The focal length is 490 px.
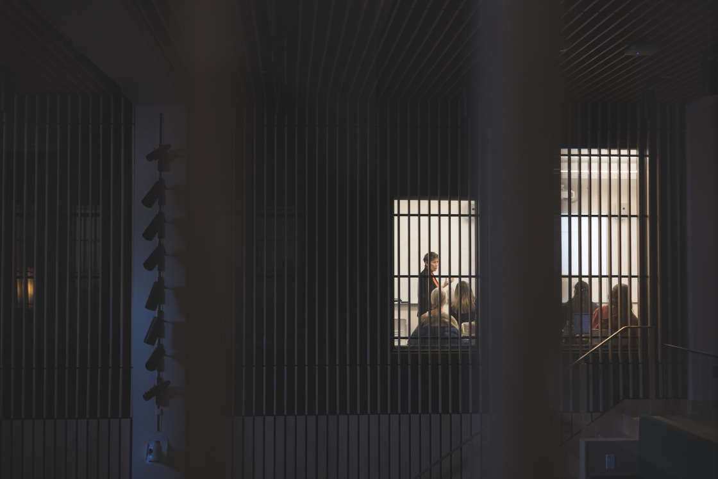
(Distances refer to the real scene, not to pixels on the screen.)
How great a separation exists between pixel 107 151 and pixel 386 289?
266 centimetres

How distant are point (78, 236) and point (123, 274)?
51cm

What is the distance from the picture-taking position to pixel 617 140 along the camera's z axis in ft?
14.2

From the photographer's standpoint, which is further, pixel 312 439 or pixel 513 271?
pixel 312 439

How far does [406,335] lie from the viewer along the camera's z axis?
429 cm

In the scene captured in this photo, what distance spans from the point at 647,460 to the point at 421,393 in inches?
68.6

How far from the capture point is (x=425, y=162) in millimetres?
4359

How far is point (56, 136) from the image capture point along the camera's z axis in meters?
4.11

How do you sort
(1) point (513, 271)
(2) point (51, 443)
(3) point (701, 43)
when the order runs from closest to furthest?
1. (1) point (513, 271)
2. (3) point (701, 43)
3. (2) point (51, 443)

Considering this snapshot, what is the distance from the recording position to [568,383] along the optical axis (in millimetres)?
4090

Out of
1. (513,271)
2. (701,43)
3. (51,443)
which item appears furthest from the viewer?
(51,443)

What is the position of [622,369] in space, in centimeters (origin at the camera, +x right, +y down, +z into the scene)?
(235, 116, 434)

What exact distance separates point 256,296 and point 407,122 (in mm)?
2009

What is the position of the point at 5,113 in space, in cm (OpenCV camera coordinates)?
(-292, -104, 402)

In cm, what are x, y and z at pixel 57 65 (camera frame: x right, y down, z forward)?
(-212, -123, 342)

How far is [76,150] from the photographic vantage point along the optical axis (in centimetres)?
413

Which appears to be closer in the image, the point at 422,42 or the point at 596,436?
the point at 422,42

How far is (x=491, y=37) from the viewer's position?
0.50 metres

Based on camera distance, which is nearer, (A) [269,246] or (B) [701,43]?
(B) [701,43]

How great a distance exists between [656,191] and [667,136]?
0.49 metres

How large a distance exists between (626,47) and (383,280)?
247 cm

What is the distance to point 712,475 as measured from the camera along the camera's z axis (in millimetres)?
2293

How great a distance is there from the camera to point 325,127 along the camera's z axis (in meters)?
4.21
